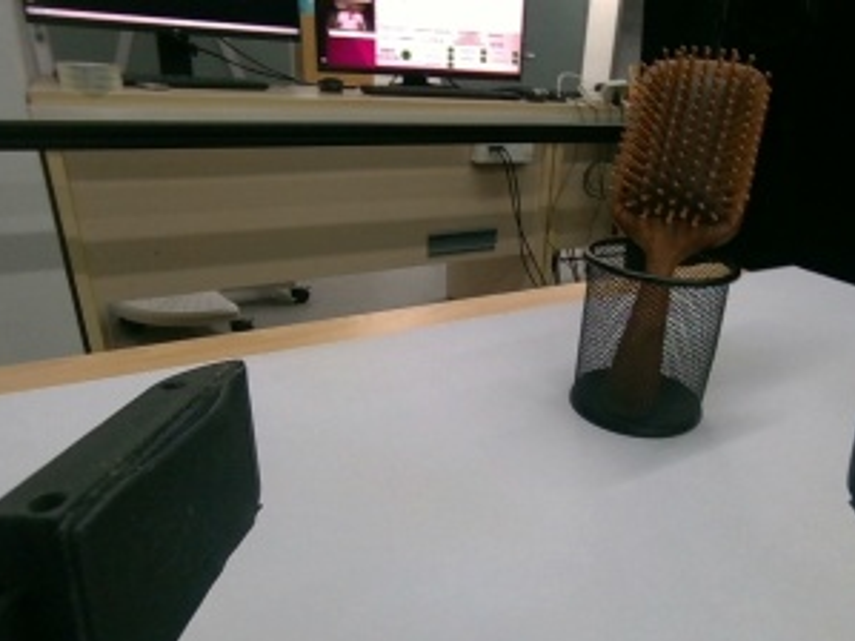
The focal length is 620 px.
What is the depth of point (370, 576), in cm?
25.2
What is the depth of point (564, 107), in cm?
164.1
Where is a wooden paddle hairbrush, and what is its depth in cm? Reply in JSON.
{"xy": [699, 93], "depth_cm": 37.3}
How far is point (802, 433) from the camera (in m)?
0.375
